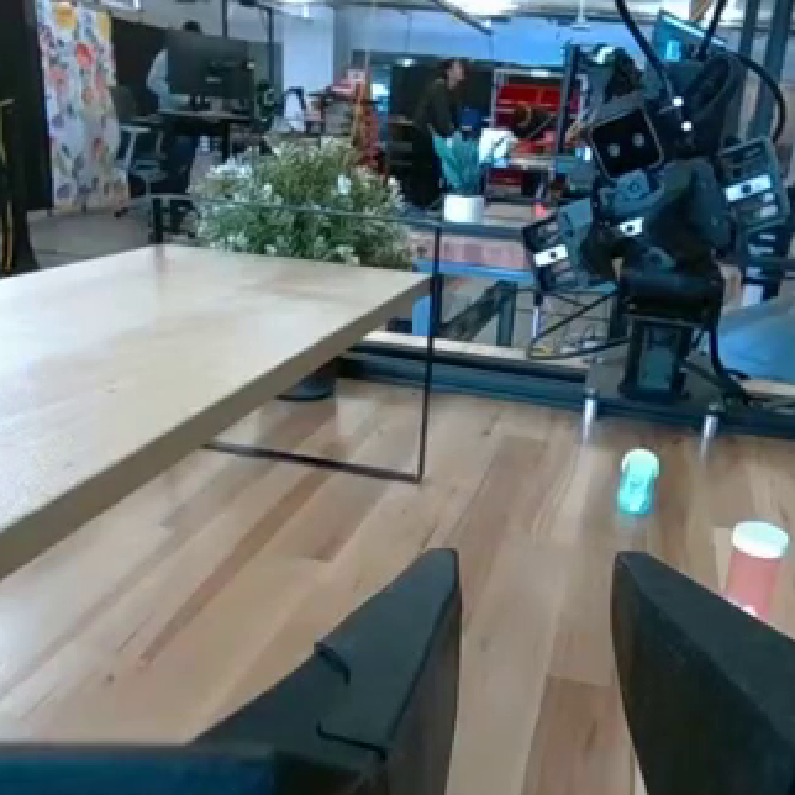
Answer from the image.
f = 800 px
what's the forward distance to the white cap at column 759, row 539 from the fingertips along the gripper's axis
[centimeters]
26.5
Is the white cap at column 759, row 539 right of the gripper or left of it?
right
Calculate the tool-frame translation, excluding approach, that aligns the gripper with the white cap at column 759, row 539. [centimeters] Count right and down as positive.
13.0, 12.3
